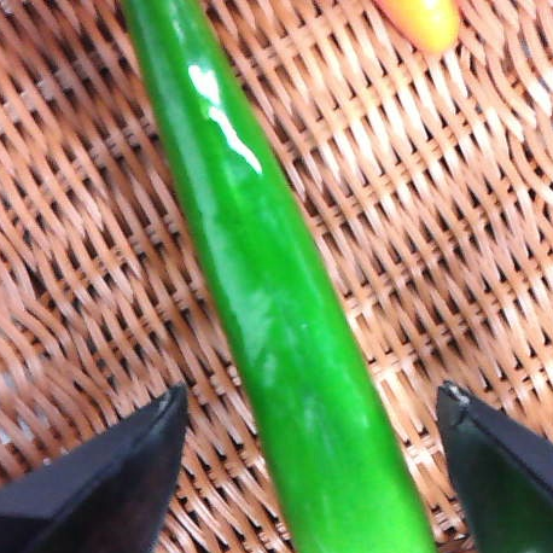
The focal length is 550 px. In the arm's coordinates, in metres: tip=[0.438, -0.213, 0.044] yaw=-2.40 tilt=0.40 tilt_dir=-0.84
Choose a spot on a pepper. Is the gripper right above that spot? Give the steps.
Pepper: pixel (354, 512)
Going straight down, the gripper lands at: (313, 401)
Gap right in the picture ≈ 0.009 m
Gap up in the picture ≈ -0.024 m
Picture right, in the arm's axes = (cos(yaw), sin(yaw)) = (cos(-2.40), sin(-2.40)) = (-0.737, -0.675)
Picture up, in the arm's axes = (-sin(yaw), cos(yaw)) = (0.675, -0.737)
Move = gap right × picture right + gap up × picture up = 0.009 × (-0.737, -0.675) + (-0.024) × (0.675, -0.737) = (-0.023, 0.012) m
Goal = tip + move = (0.438, -0.213) + (-0.023, 0.012) = (0.415, -0.201) m
Length of the move = √((-0.023)² + 0.012²) = 0.026 m
Lined up (within 0.02 m)? 0.026 ≥ 0.02, so no
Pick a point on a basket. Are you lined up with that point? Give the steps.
Basket: pixel (493, 190)
Going straight down, the gripper lands at: (313, 401)
Gap right in the picture ≈ 0.052 m
Gap up in the picture ≈ 0.055 m
Picture right, in the arm's axes = (cos(yaw), sin(yaw)) = (cos(-2.40), sin(-2.40)) = (-0.737, -0.675)
Picture up, in the arm's axes = (-sin(yaw), cos(yaw)) = (0.675, -0.737)
Move = gap right × picture right + gap up × picture up = 0.052 × (-0.737, -0.675) + 0.055 × (0.675, -0.737) = (-0.001, -0.076) m
Goal = tip + move = (0.438, -0.213) + (-0.001, -0.076) = (0.437, -0.289) m
Length of the move = √((-0.001)² + (-0.076)²) = 0.076 m
Lined up (within 0.02 m)? 0.076 ≥ 0.02, so no
